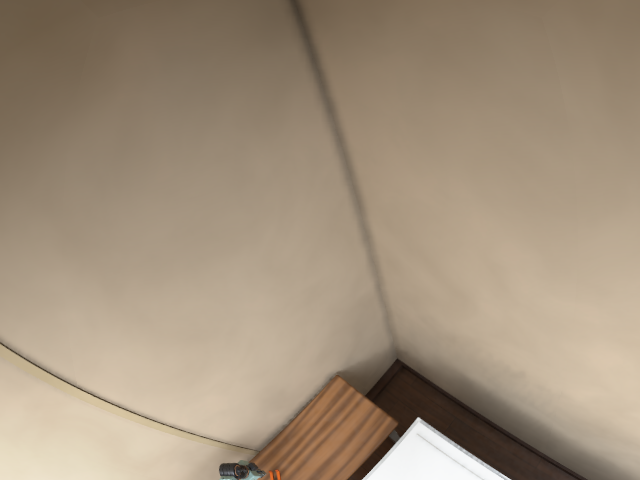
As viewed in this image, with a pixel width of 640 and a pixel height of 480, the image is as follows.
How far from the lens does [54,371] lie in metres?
0.55

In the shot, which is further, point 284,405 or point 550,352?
point 284,405

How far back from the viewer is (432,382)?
2008 mm

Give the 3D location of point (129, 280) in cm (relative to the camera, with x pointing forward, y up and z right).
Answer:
(63.3, -8.9, -41.8)

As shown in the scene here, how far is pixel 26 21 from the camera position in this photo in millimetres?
288

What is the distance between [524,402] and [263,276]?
4.273 feet

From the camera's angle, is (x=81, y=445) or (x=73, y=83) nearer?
(x=73, y=83)

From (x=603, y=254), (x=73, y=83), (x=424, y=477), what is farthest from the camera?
(x=424, y=477)

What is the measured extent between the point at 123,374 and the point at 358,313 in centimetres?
101.4

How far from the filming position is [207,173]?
0.67 metres

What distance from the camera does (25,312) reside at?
18.42 inches

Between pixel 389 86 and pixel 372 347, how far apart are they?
4.805 feet

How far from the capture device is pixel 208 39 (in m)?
0.54

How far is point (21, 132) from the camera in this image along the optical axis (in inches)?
14.44

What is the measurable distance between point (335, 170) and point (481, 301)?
615 millimetres

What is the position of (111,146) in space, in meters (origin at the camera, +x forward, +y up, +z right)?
(0.502, 0.172, -0.383)

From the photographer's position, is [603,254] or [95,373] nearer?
[603,254]

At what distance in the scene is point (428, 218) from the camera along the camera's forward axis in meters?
0.87

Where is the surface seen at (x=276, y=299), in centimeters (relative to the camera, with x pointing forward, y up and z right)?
(100.9, -18.6, -13.6)

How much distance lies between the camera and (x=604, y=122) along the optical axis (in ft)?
1.12

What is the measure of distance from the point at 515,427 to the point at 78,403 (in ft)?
6.85

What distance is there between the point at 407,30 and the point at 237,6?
0.34 metres

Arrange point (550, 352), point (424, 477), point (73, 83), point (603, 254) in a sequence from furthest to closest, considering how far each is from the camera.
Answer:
1. point (424, 477)
2. point (550, 352)
3. point (603, 254)
4. point (73, 83)
